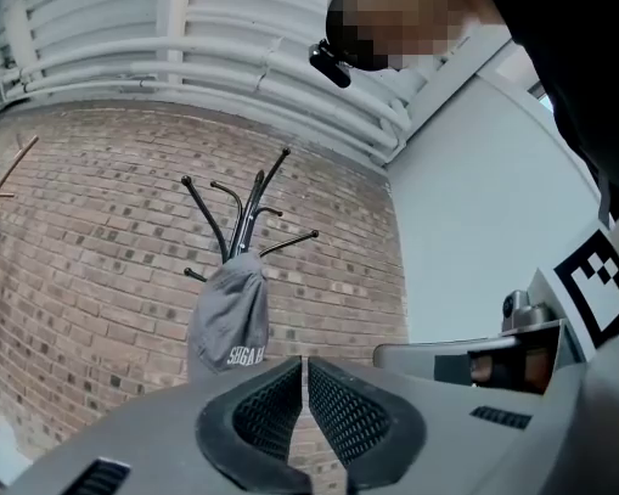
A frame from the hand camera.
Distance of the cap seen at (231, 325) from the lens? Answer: The cap seen at (231, 325) sits 221 millimeters from the camera.
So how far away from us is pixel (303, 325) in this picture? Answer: The photo places pixel (303, 325) at a depth of 709 millimeters.
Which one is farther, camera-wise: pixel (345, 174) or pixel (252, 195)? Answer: Of the two, pixel (345, 174) and pixel (252, 195), the farther is pixel (345, 174).
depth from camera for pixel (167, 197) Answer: The depth of pixel (167, 197) is 697 millimeters.
